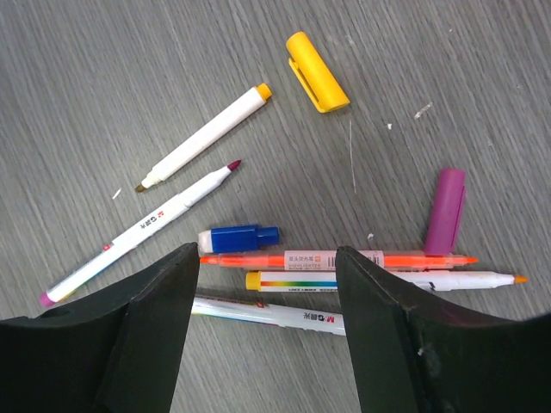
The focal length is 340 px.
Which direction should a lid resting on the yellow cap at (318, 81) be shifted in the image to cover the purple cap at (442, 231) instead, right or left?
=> right
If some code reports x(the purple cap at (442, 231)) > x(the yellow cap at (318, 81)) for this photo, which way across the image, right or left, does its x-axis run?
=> right
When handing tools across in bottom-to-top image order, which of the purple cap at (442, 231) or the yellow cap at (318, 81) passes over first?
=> the purple cap
